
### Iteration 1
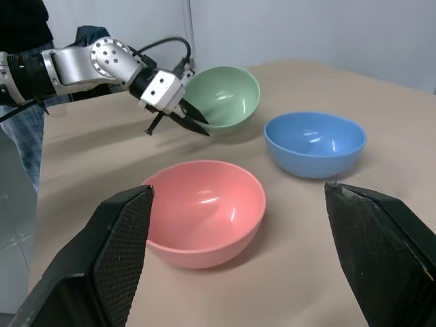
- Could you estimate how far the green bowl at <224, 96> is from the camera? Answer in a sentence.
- Relative to the camera, the green bowl at <224, 96> sits at a depth of 49.6 centimetres.
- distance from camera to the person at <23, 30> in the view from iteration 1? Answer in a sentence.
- The camera sees the person at <23, 30> in the view from iteration 1 at a depth of 79.7 centimetres.

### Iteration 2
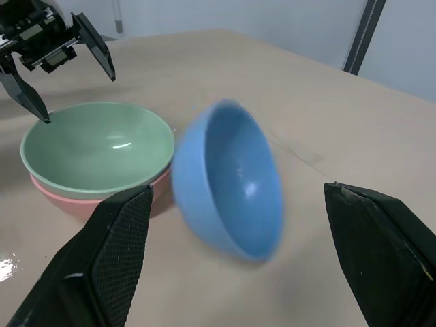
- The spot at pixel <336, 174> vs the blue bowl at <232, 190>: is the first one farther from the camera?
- yes
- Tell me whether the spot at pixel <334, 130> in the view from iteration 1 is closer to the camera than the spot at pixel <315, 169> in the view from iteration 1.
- no

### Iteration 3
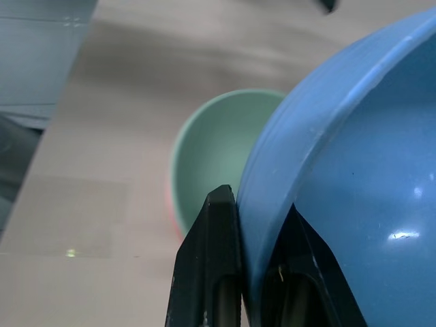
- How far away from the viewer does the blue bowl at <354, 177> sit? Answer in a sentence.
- Measured from the camera, the blue bowl at <354, 177> is 12.8 centimetres away.
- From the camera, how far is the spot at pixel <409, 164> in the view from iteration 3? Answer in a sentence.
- From the lens, the spot at pixel <409, 164> in the view from iteration 3 is about 13.1 centimetres away.
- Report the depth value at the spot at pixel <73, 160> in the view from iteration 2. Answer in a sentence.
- The camera depth at the spot at pixel <73, 160> in the view from iteration 2 is 27.8 centimetres.
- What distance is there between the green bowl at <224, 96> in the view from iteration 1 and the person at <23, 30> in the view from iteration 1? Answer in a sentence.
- From the green bowl at <224, 96> in the view from iteration 1 to the person at <23, 30> in the view from iteration 1 it is 72.0 centimetres.
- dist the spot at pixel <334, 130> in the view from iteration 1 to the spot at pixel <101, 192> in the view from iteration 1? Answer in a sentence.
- Measured point to point, the spot at pixel <334, 130> in the view from iteration 1 and the spot at pixel <101, 192> in the view from iteration 1 are 34.8 centimetres apart.
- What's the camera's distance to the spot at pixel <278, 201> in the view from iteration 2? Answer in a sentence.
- Seen from the camera, the spot at pixel <278, 201> in the view from iteration 2 lies at a depth of 25.7 centimetres.
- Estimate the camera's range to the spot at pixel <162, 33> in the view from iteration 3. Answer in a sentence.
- From the lens, the spot at pixel <162, 33> in the view from iteration 3 is about 30.2 centimetres away.
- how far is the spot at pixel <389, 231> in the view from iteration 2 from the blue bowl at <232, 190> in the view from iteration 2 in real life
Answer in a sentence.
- The Euclidean distance from the blue bowl at <232, 190> in the view from iteration 2 to the spot at pixel <389, 231> in the view from iteration 2 measures 19.9 centimetres.
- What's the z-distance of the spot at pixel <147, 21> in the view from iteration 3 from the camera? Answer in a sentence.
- The spot at pixel <147, 21> in the view from iteration 3 appears at a camera distance of 30.4 centimetres.
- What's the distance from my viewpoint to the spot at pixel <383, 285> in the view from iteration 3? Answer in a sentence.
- The z-distance from the camera to the spot at pixel <383, 285> in the view from iteration 3 is 13.3 centimetres.
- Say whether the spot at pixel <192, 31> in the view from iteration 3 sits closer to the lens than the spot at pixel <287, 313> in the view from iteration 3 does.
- no
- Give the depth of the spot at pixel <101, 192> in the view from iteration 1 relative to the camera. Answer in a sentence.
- Along the camera's viewing axis, the spot at pixel <101, 192> in the view from iteration 1 is 37.0 centimetres out.
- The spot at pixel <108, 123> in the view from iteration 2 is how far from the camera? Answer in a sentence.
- The z-distance from the camera to the spot at pixel <108, 123> in the view from iteration 2 is 30.2 centimetres.
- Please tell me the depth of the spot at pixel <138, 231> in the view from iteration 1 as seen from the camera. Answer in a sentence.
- The photo places the spot at pixel <138, 231> in the view from iteration 1 at a depth of 8.4 centimetres.
